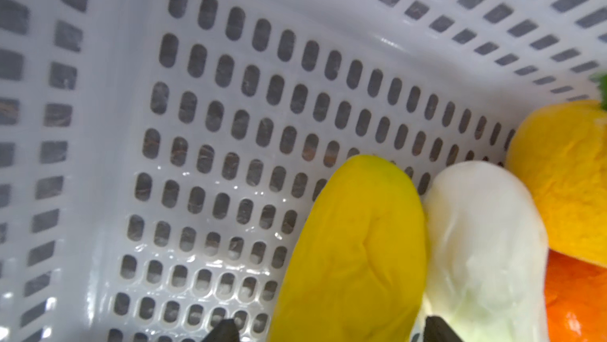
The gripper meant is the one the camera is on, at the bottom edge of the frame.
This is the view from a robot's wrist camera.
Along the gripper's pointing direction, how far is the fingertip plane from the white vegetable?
0.3in
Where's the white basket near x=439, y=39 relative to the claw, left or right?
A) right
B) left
A
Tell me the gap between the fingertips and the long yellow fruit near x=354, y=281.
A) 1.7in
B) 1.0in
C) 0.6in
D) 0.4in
B
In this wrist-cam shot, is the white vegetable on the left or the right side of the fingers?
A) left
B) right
B
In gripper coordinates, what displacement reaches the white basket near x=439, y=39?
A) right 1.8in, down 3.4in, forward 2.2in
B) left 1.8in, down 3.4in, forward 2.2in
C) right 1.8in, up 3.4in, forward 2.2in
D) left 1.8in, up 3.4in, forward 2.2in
C
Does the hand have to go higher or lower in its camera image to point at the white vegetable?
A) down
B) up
B
